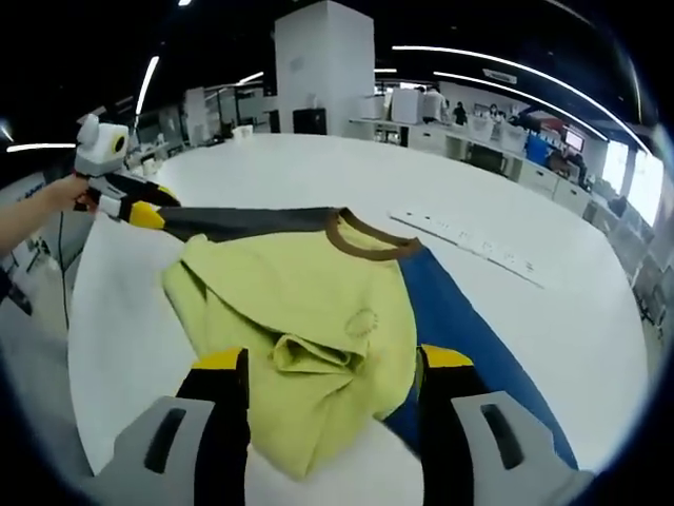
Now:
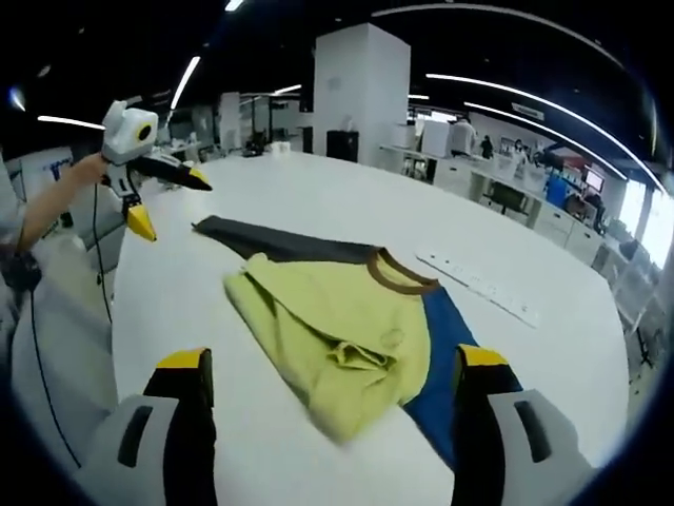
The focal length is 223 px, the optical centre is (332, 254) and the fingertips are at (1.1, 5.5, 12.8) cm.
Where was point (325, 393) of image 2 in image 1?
[263, 412]
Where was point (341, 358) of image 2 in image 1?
[279, 360]
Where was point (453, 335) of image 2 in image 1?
[445, 308]
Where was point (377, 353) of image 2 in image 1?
[335, 349]
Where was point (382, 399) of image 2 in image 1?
[350, 414]
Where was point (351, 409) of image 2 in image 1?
[301, 434]
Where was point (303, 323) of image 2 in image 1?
[238, 313]
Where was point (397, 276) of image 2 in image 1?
[365, 240]
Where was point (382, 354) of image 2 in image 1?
[342, 350]
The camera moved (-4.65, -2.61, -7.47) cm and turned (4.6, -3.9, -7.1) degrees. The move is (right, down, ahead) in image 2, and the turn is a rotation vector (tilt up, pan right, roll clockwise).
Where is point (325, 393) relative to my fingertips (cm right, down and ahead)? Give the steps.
Same point in image 1: (263, 412)
Lens distortion: too large to triangulate
Depth: about 18.7 cm
Right of the camera: about -0.7 cm
Down from the camera: about 13.6 cm
From the fingertips = (right, down, depth) - fingertips = (-0.7, 13.6, 18.7) - (1.1, 5.5, 12.8) = (-1.8, 8.1, 5.9) cm
Between the fingers? no
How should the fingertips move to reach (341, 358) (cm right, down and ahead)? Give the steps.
Same point in image 1: (279, 360)
Lens distortion: too large to triangulate
Depth: about 22.1 cm
Right of the camera: about 0.9 cm
Down from the camera: about 11.2 cm
From the fingertips = (right, down, depth) - fingertips = (0.9, 11.2, 22.1) - (1.1, 5.5, 12.8) = (-0.2, 5.7, 9.3) cm
Between the fingers? no
